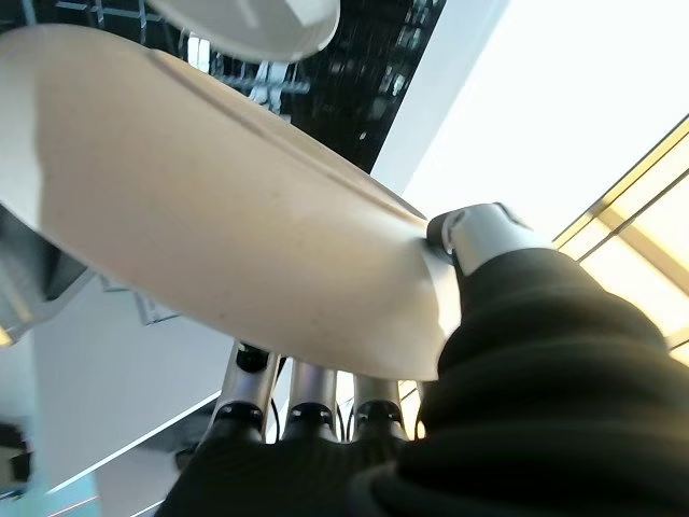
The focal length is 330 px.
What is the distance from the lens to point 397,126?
0.736ft

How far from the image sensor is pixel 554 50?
0.741 ft

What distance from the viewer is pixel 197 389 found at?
1.861 ft
